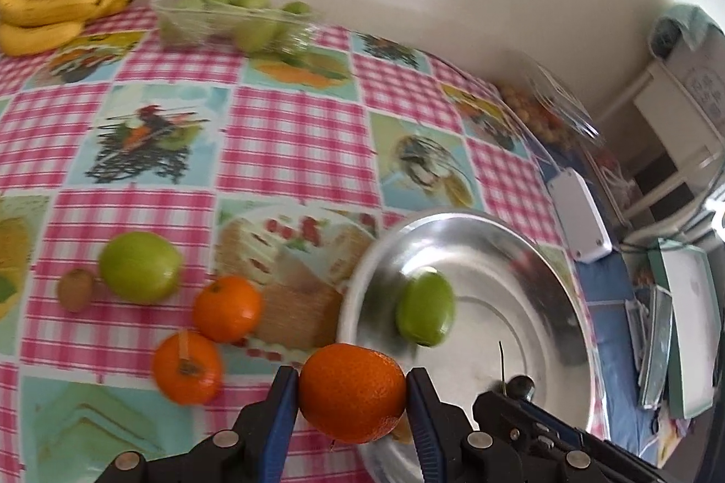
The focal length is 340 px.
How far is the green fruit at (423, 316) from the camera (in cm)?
21.7
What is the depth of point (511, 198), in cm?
33.0
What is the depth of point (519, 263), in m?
0.265
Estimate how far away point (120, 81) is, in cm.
21.4
